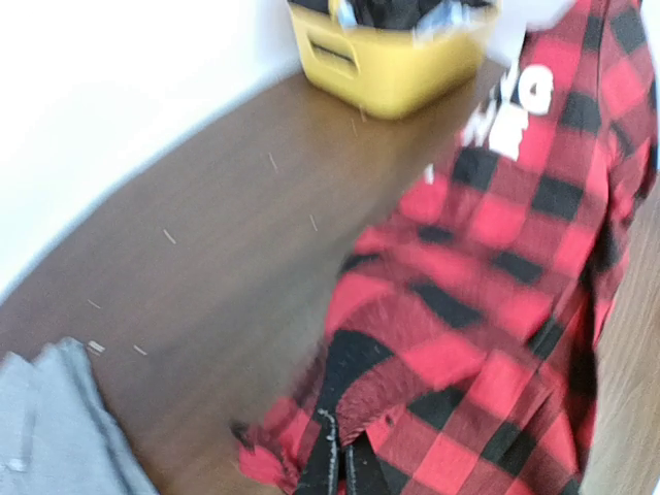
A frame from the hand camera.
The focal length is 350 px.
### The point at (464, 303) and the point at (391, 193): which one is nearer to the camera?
the point at (464, 303)

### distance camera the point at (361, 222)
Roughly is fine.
approx. 14 inches

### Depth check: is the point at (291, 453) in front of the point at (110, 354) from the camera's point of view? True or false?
true

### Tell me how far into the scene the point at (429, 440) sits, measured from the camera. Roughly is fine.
approx. 9 inches

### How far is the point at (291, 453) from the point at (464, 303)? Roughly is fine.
approx. 7 inches

